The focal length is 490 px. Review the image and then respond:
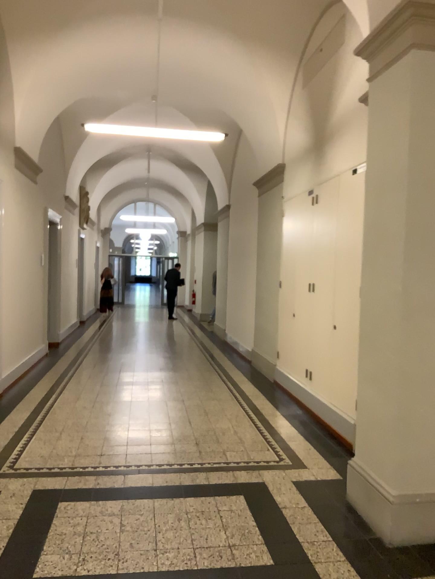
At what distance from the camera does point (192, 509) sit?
306cm

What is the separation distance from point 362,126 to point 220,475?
128 inches

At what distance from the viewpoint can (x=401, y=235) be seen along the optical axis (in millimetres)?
2746

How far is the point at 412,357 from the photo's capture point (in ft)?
8.78

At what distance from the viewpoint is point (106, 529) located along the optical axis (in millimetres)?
2799

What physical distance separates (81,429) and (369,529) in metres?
2.66

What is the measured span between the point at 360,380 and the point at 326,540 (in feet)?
3.25

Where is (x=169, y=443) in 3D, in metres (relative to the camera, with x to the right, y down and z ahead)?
(-0.42, 1.34, 4.21)

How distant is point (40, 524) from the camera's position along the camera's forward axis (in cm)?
284

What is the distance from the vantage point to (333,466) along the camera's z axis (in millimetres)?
3855

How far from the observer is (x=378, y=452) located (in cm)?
299

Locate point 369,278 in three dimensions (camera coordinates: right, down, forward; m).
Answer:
(0.97, -0.06, 3.13)

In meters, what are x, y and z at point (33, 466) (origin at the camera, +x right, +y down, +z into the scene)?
(-1.38, 1.33, 3.64)

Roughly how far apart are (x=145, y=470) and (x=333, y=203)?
3073 mm

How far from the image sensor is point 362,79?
458cm

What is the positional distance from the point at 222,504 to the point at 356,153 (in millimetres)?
3202

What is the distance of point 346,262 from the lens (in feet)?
15.4
